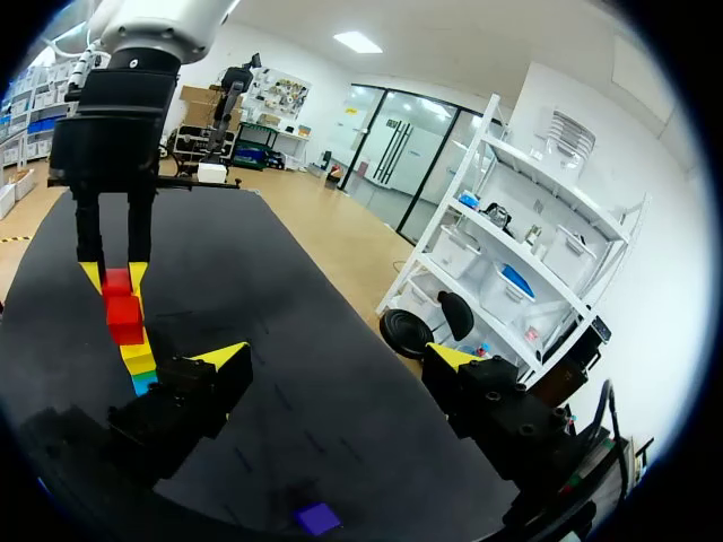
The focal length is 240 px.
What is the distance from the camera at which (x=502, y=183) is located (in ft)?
4.74

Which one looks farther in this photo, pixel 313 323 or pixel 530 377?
pixel 530 377

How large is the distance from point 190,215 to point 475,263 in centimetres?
176.4

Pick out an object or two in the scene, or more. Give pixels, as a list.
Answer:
- purple cube [316,518]

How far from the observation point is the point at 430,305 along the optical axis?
56.13 inches

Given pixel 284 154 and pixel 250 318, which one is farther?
pixel 284 154

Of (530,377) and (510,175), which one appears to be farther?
(510,175)

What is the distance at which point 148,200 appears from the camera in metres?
0.13

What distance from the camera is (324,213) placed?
3.08 metres

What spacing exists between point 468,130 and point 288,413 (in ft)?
11.98

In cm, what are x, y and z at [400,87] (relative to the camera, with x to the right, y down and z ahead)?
(96.3, -298.1, 319.8)

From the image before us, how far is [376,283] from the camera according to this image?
7.104ft

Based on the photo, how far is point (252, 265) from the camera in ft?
1.44

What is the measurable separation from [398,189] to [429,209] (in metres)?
0.66

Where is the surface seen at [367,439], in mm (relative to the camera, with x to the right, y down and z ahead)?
(30, 226, 240)

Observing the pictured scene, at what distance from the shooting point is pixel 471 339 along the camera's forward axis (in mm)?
1343

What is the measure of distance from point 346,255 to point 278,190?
1547 millimetres

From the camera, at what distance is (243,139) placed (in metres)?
3.44
